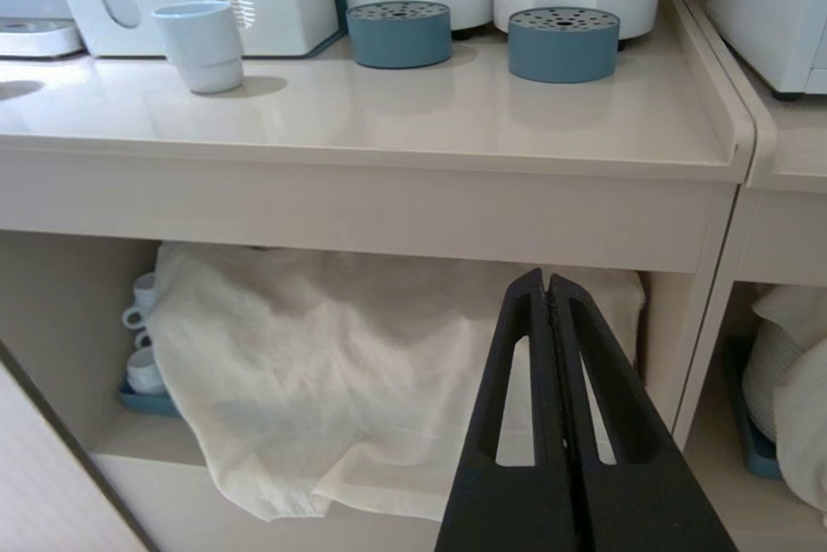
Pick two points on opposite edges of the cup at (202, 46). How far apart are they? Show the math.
Physical size: about 7.4 cm
Opposite edges: (166, 56), (239, 36)
Size in pixels = sqrt((239 - 166)^2 + (56 - 36)^2) = 76 px
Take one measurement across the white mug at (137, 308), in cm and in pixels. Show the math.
Physical size: about 9.9 cm
Opposite edges: (130, 329), (152, 272)
Size in pixels = sqrt((152 - 130)^2 + (329 - 272)^2) = 61 px
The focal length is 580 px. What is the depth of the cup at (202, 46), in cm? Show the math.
Distance = focal length * physical size / size in pixels = 580 * 7.4 / 76 = 56.5 cm
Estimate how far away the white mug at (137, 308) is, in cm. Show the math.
Distance = focal length * physical size / size in pixels = 580 * 9.9 / 61 = 94.1 cm
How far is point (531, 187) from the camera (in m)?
0.48
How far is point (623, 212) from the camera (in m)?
0.49
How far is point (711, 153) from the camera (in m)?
0.46
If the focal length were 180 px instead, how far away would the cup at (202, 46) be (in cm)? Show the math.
Distance = focal length * physical size / size in pixels = 180 * 7.4 / 76 = 17.5 cm
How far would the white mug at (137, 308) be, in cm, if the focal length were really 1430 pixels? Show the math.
Distance = focal length * physical size / size in pixels = 1430 * 9.9 / 61 = 232.1 cm
